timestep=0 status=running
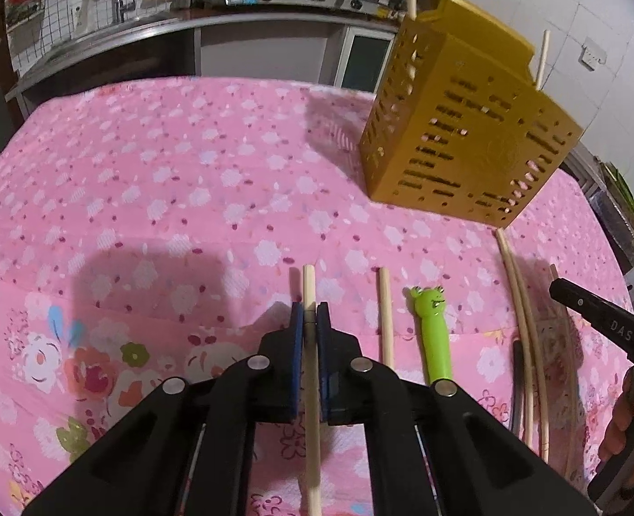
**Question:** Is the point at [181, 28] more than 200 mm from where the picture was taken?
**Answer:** yes

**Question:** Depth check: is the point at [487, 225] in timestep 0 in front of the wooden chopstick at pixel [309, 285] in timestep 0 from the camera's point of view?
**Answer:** no

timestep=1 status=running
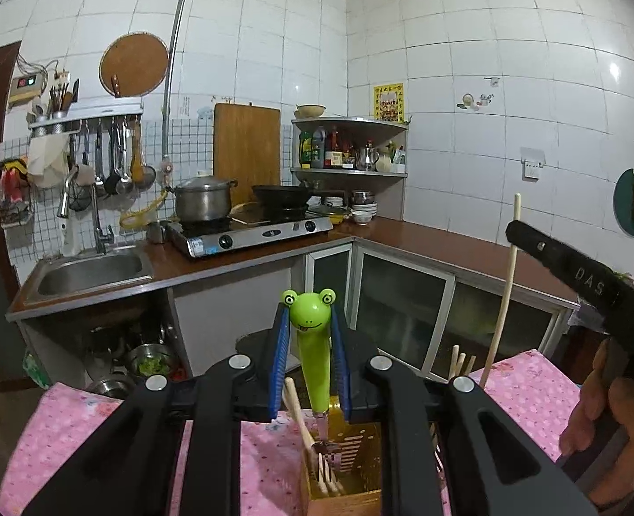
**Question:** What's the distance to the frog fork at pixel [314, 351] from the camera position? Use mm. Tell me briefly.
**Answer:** Approximately 129 mm.

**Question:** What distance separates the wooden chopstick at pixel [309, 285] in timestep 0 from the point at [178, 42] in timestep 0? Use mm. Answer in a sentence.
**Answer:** They're about 918 mm apart.

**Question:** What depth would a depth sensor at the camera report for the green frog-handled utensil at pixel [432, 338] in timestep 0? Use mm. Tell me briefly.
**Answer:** About 138 mm from the camera.

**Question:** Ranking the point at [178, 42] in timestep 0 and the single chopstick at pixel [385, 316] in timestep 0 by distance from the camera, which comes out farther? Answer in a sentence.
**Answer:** The point at [178, 42] in timestep 0 is deeper.

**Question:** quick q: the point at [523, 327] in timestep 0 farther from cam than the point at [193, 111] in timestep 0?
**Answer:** no

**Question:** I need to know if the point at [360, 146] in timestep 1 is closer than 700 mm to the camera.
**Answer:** no

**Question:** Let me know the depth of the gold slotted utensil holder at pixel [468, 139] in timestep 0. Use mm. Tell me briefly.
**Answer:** Roughly 144 mm from the viewpoint.

